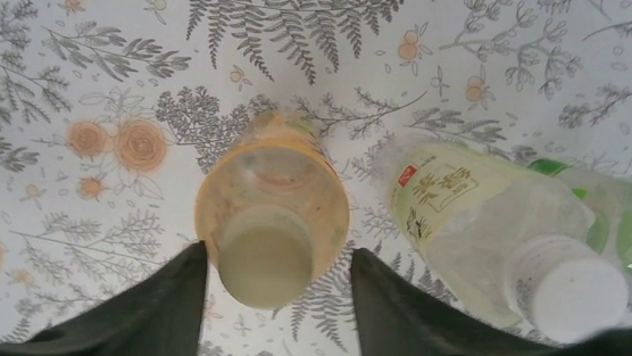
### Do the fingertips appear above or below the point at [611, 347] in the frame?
In the frame, the fingertips are above the point at [611, 347].

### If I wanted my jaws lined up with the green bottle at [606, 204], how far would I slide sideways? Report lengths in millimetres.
Best guess: 193 mm to the right.

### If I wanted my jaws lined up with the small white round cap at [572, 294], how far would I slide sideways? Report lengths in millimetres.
Best guess: 88 mm to the right.

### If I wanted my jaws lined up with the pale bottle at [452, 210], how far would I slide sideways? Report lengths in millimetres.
Best guess: 70 mm to the right.

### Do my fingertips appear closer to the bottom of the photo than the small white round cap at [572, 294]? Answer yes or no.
No.

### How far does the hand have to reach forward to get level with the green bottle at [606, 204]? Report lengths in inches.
Close to 3.4 in.

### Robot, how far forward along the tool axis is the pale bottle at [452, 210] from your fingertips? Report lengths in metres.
Still 0.031 m.

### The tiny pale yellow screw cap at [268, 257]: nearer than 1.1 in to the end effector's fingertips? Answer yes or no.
yes

